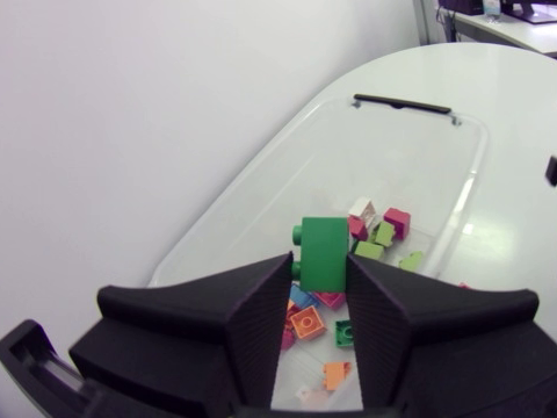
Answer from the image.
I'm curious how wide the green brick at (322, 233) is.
About 0.017 meters.
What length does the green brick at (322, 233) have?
Looks like 0.028 meters.
